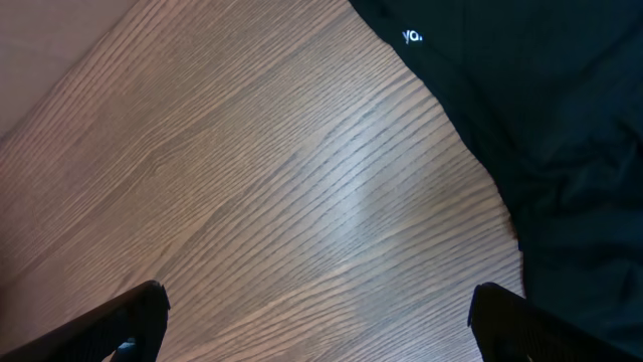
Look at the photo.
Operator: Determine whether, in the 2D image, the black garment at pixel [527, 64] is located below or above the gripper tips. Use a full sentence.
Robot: In the 2D image, the black garment at pixel [527, 64] is above the gripper tips.
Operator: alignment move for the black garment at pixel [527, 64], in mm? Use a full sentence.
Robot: Pointing the fingers straight at the black garment calls for a shift of 171 millimeters to the right and 47 millimeters up.
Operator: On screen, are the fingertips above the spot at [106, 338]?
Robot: Yes.
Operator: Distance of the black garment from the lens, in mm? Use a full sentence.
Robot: The distance from the camera to the black garment is 266 millimeters.
